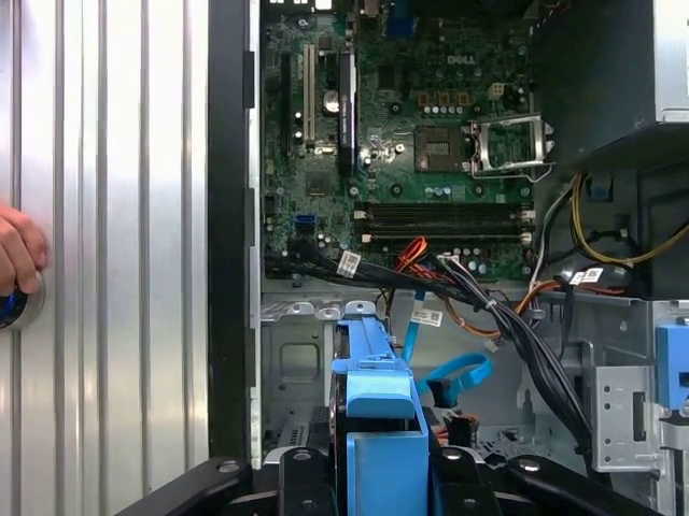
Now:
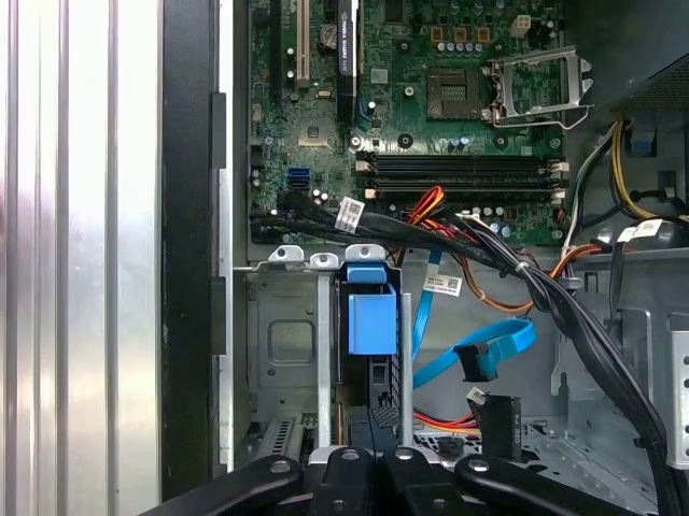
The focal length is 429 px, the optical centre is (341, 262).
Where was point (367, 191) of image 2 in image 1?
[364, 236]
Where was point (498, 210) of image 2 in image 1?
[476, 250]
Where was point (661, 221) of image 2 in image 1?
[602, 270]
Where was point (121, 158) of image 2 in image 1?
[151, 203]
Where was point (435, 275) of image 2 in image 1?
[420, 309]
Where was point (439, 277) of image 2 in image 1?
[423, 311]
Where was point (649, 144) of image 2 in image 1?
[607, 191]
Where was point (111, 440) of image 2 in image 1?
[145, 445]
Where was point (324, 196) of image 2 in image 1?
[327, 239]
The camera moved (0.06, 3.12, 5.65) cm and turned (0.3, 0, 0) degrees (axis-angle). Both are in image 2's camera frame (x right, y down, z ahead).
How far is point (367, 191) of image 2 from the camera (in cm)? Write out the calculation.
Same point in image 1: (364, 236)
Lens distortion: small
Corrected for the turn = (364, 236) rotated by (-0.3, 0, 0) degrees = (364, 238)
Shift in y = 238 − 191 = 47 px
Pixels from centre = 238 − 262 = -24 px
Depth = (focal length × move down − pixels from centre × move ahead) ÷ shift = (429 × 3.12 − (-24) × 5.65) ÷ 47 = (1338.48 − (-135.6)) ÷ 47 = 1474.08 ÷ 47 = 31.4 cm
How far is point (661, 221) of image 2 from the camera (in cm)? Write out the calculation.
Same point in image 1: (602, 270)
Lens distortion: small
Corrected for the turn = (602, 270) rotated by (-0.3, 0, 0) degrees = (602, 272)
Shift in x = 602 − 661 = -59 px
Pixels from centre = 602 − 341 = 261 px
Depth = (focal length × move right − pixels from centre × move ahead) ÷ shift = (429 × 0.06 − 261 × 5.65) ÷ (-59) = (25.74 − 1474.65) ÷ (-59) = -1448.91 ÷ (-59) = 24.6 cm
